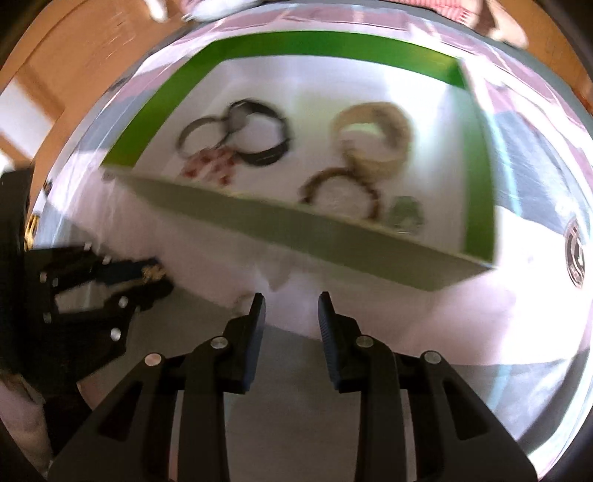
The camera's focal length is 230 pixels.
- depth of pixel [339, 286]: 147 mm
- viewer distance to pixel [394, 413]: 44 mm
- 3D distance between pixel [304, 374] and pixel [339, 286]: 64 mm
- pixel [304, 374] depth: 131 mm
- more distant: pixel [164, 367] or pixel [129, 141]: Pixel [129, 141]
